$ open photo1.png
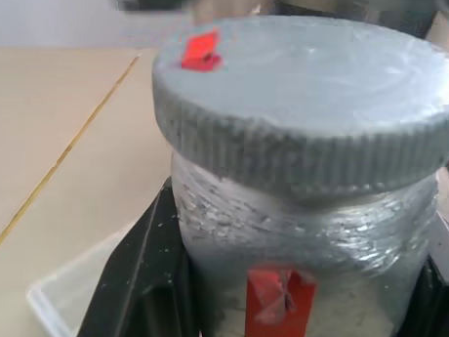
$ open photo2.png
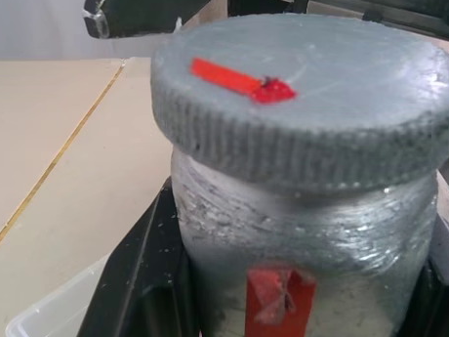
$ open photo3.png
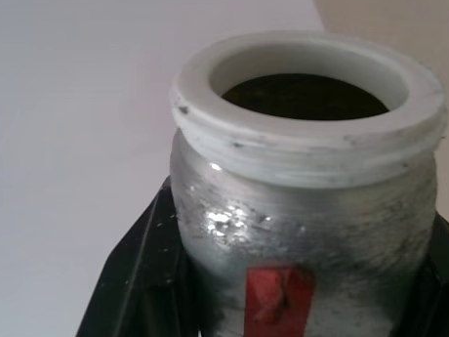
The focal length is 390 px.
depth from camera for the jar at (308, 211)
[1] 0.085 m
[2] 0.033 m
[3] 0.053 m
[3]
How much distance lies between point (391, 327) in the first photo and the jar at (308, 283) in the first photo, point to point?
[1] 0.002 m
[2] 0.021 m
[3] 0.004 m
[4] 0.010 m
[2]
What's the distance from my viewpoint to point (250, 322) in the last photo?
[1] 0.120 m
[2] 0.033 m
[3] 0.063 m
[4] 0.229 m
[3]
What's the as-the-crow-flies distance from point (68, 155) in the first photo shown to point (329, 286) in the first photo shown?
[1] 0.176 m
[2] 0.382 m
[2]
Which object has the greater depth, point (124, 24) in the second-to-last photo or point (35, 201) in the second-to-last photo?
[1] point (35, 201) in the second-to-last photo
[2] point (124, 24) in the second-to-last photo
[1]
